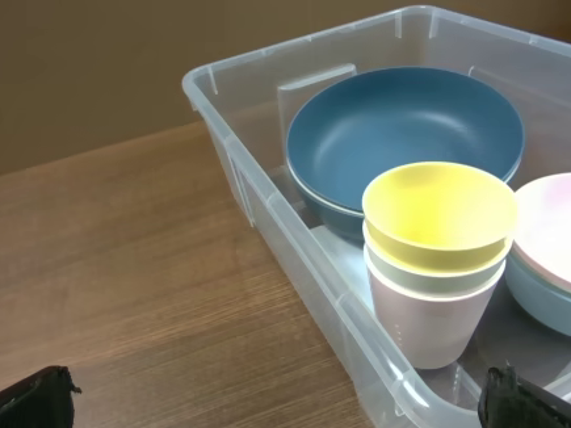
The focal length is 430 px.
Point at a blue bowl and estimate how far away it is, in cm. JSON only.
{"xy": [397, 117], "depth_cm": 43.0}
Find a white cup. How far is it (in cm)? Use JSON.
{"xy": [428, 322], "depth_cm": 23.0}
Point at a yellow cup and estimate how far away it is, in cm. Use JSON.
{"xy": [440, 208], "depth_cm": 24.4}
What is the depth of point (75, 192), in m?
0.532
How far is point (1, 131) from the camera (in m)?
0.566
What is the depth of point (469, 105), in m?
0.397
